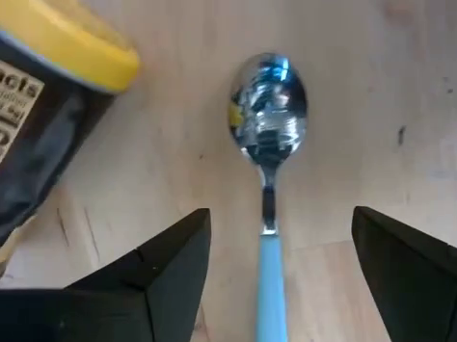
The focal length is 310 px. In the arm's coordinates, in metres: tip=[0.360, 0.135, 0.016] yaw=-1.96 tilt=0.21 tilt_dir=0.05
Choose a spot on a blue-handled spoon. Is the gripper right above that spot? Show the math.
Blue-handled spoon: at (269, 144)
Spot straight below the gripper: (288, 206)
Offset right in the picture ≈ -0.007 m
Offset up in the picture ≈ 0.027 m
Picture right, in the arm's axes = (cos(yaw), sin(yaw)) = (cos(-1.96), sin(-1.96)) = (-0.379, -0.925)
Picture up, in the arm's axes = (-sin(yaw), cos(yaw)) = (0.925, -0.379)
Move = offset right × picture right + offset up × picture up = -0.007 × (-0.379, -0.925) + 0.027 × (0.925, -0.379) = (0.028, -0.004) m
Target = tip + move = (0.360, 0.135) + (0.028, -0.004) = (0.388, 0.131) m
Distance to move = √(0.028² + (-0.004)²) = 0.028 m
Lined up (within 0.02 m)? 0.028 ≥ 0.02, so no
